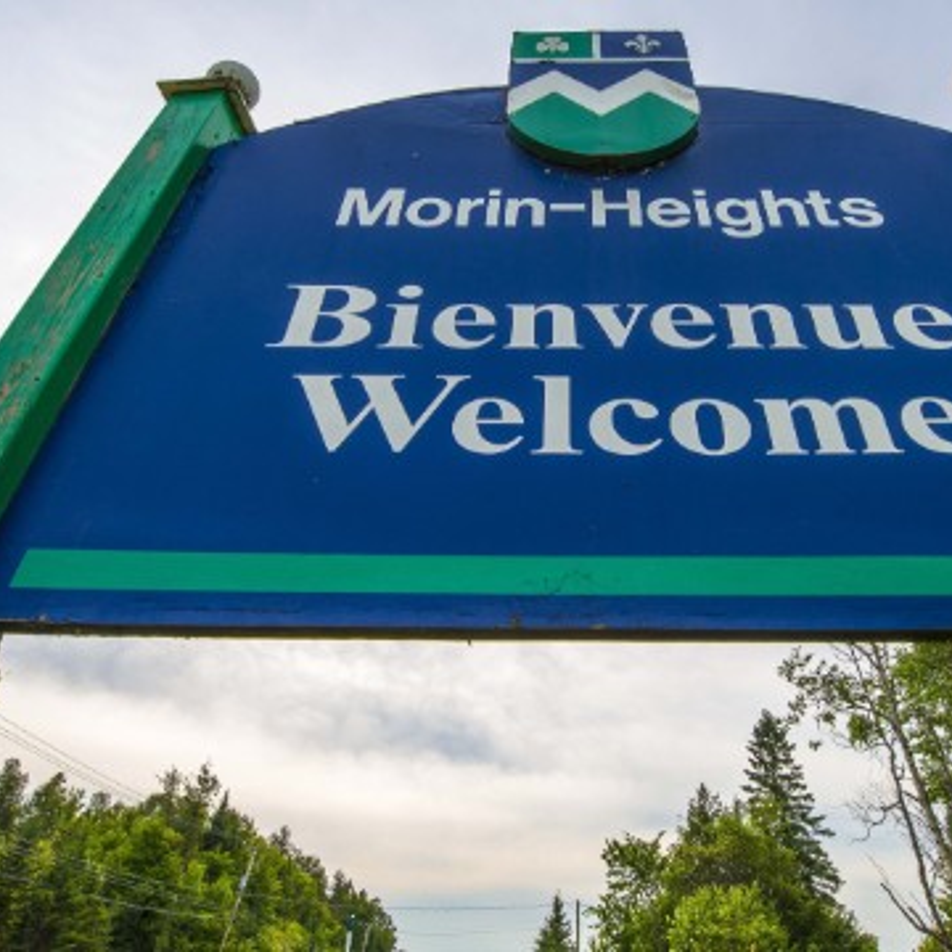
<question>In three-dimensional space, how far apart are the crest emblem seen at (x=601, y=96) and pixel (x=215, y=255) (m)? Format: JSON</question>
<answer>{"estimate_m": 1.006}</answer>
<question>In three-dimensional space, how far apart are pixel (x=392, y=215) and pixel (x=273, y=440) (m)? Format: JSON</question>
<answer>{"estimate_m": 0.669}</answer>
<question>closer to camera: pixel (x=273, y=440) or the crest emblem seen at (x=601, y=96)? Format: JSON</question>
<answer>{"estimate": "pixel (x=273, y=440)"}</answer>
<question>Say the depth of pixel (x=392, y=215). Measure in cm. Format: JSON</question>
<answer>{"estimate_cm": 206.7}</answer>
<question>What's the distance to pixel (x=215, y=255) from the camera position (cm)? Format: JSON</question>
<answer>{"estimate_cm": 194.4}</answer>
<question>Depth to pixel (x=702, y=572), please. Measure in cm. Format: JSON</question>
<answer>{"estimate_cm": 147.5}</answer>
